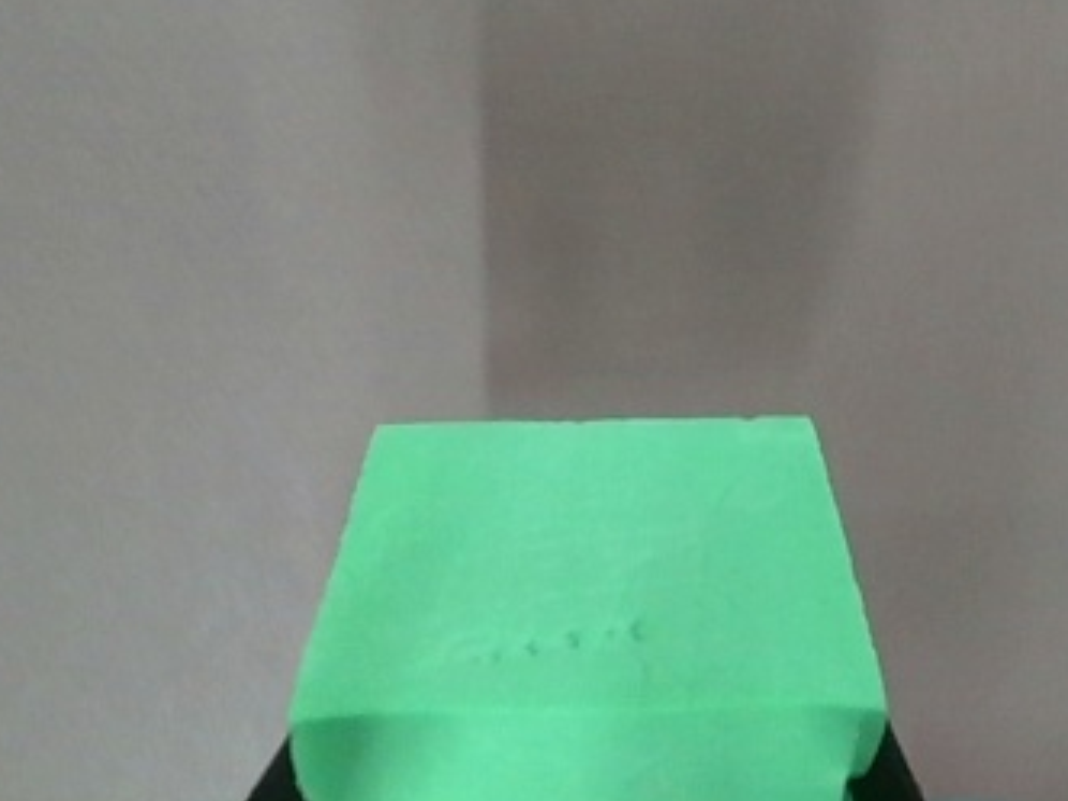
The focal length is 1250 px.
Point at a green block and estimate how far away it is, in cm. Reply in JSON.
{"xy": [590, 706], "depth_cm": 12.3}
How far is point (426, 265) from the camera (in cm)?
23.3
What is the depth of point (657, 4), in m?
0.225
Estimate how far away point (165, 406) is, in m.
0.233
